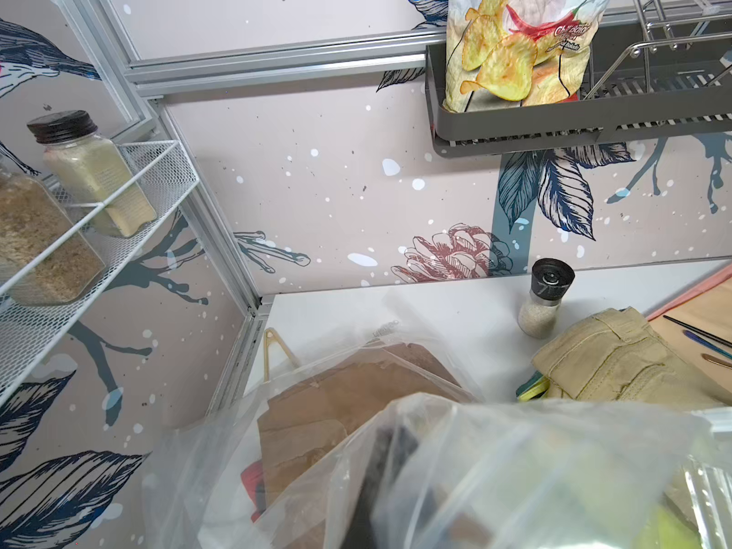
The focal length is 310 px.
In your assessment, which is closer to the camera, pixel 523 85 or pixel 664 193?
pixel 523 85

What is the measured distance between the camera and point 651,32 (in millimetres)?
347

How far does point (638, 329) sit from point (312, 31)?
1.942 feet

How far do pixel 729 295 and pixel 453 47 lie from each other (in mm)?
669

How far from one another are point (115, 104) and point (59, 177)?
0.687 feet

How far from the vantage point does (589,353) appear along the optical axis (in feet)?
1.286

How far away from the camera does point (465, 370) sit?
1.696 ft

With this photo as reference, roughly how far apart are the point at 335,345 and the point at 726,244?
87.7cm

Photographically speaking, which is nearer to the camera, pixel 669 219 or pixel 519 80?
pixel 519 80

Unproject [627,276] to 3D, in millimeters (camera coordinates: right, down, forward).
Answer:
(550, 3, 597)

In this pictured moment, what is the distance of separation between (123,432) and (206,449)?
4.59 inches

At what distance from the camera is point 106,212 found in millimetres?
318

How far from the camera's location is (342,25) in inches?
16.45

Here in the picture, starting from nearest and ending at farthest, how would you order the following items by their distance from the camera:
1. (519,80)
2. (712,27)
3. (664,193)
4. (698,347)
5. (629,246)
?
(519,80)
(712,27)
(698,347)
(664,193)
(629,246)

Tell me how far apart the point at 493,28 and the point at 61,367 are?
56.9cm

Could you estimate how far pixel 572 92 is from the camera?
33.0 cm

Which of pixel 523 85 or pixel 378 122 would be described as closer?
pixel 523 85

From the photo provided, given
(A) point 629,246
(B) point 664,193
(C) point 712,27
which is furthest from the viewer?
(A) point 629,246

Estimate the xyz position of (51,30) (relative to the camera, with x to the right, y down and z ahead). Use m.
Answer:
(-0.355, -0.260, 0.378)

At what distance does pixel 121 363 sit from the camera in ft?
1.454

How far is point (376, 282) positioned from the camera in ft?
2.356

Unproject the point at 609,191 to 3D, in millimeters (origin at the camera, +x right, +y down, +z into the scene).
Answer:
(483, -153, 564)

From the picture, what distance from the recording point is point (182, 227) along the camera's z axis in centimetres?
56.8
